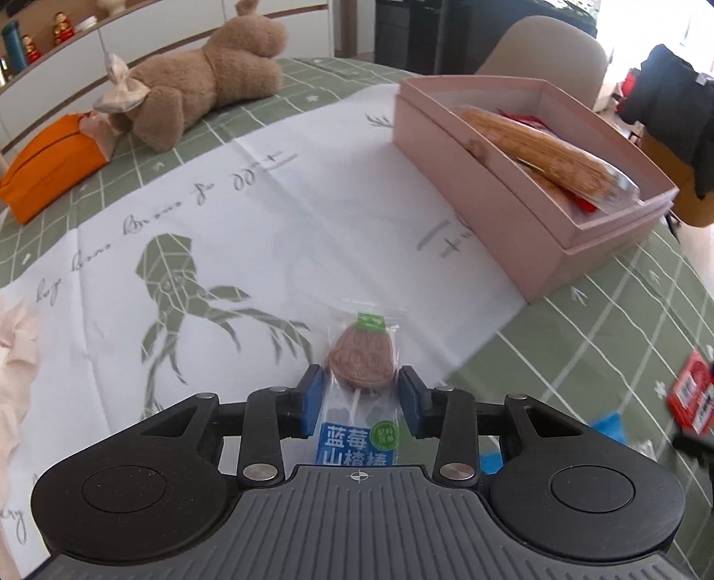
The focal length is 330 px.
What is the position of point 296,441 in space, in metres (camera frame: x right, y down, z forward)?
(-0.029, 0.070, 0.147)

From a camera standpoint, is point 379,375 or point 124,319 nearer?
point 379,375

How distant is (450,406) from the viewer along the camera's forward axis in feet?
0.289

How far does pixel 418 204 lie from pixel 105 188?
317 mm

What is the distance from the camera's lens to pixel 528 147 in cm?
21.9

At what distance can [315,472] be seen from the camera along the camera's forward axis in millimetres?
61

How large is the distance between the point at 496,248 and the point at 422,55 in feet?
7.161

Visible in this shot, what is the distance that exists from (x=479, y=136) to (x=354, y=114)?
18.3 cm

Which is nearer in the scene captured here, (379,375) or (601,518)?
(601,518)

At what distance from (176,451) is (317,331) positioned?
0.125 meters

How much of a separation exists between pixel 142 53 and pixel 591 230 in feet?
3.947

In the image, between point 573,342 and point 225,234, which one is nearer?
point 573,342

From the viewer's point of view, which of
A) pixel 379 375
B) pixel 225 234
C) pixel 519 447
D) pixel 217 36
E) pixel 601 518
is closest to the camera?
pixel 601 518

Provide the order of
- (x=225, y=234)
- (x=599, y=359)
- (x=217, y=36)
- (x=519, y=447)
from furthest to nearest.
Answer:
(x=217, y=36) → (x=225, y=234) → (x=599, y=359) → (x=519, y=447)

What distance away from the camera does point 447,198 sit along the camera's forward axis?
240 millimetres

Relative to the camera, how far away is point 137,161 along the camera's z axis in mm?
292

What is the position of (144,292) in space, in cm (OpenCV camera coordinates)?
(-14.5, -0.2, 19.7)

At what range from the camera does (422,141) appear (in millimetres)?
242

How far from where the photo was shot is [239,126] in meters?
0.314

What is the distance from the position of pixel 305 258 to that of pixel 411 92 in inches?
6.20

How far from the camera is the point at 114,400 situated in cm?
15.5

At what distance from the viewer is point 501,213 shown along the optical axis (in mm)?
189

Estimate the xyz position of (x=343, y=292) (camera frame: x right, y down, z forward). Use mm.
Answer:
(-7, -1, 197)
